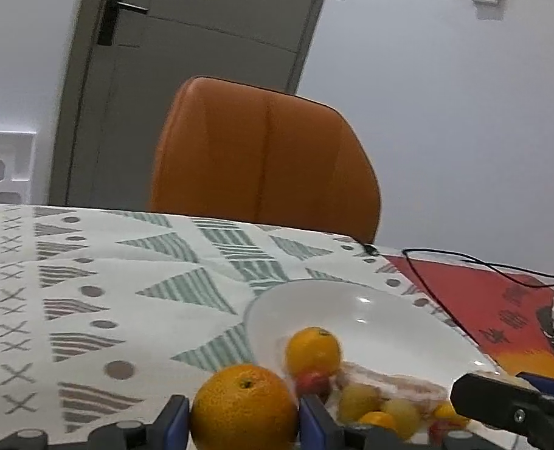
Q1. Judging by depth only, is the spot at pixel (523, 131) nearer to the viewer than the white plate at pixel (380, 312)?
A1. No.

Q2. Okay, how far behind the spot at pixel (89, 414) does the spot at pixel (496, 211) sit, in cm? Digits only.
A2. 76.5

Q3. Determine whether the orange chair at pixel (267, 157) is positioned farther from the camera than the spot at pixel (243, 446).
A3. Yes.

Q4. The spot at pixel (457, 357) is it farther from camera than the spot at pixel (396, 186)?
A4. No.

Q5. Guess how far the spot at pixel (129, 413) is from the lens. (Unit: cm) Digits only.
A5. 22.6

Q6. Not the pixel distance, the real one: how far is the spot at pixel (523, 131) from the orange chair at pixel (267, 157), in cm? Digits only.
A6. 59.3

